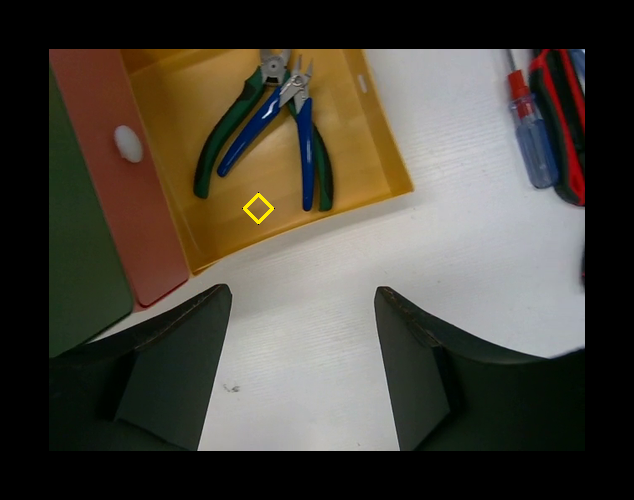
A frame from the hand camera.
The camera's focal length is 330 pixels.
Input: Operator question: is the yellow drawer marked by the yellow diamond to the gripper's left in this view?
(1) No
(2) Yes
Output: (2) Yes
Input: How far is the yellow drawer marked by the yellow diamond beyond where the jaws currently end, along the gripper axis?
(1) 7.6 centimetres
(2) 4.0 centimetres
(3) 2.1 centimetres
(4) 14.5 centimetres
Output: (4) 14.5 centimetres
